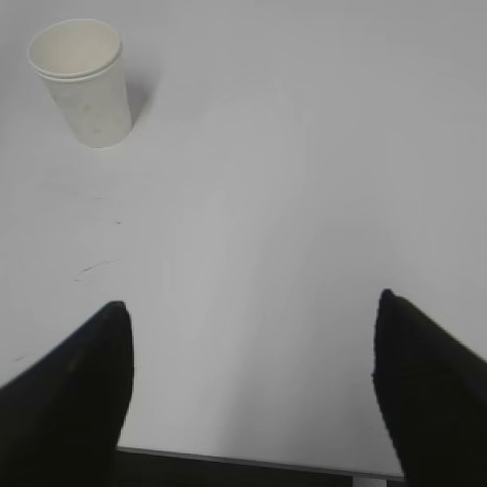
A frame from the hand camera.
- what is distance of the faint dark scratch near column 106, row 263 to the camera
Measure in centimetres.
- The camera is 38.3 cm from the faint dark scratch near column 106, row 263.
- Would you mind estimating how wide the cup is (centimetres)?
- Roughly 6.3 cm.
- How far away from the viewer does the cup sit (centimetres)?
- I'd say 43.0 cm.
